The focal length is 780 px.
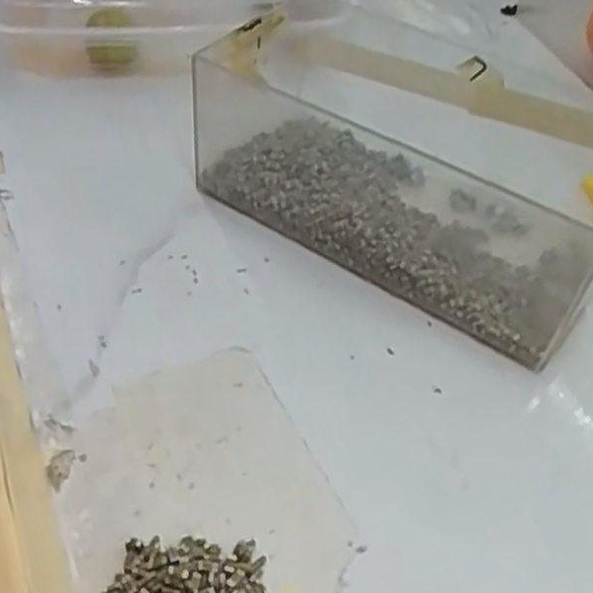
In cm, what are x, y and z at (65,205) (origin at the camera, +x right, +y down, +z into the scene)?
(-11.0, -4.3, 36.0)

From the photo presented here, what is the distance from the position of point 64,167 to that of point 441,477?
0.780 feet

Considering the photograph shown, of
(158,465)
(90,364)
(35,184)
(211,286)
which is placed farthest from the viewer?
(35,184)

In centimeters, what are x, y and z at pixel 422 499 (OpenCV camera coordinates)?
(4.1, 6.7, 26.9)

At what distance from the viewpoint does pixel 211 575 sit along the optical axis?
236 millimetres

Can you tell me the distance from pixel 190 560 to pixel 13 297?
0.440 ft

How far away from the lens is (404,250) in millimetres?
325

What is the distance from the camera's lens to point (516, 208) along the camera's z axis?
14.60 inches

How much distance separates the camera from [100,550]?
0.240m

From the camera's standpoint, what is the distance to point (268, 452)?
0.274 meters

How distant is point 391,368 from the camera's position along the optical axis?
306 millimetres

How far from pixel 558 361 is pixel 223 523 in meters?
0.147

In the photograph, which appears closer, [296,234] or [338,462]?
[338,462]

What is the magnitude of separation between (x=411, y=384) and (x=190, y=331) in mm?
87

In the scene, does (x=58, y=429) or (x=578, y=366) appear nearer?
(x=58, y=429)

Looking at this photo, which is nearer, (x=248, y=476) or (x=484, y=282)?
(x=248, y=476)

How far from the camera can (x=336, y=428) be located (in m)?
0.285

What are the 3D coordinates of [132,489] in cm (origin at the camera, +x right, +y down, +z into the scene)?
(-5.4, 6.3, 25.7)

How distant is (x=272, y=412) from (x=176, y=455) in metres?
0.039

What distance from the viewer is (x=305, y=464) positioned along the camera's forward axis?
27.3 cm

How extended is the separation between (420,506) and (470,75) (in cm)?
18.9

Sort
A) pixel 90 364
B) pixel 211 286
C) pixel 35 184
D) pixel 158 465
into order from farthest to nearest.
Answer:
1. pixel 35 184
2. pixel 211 286
3. pixel 90 364
4. pixel 158 465

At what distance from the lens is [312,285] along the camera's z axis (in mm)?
334
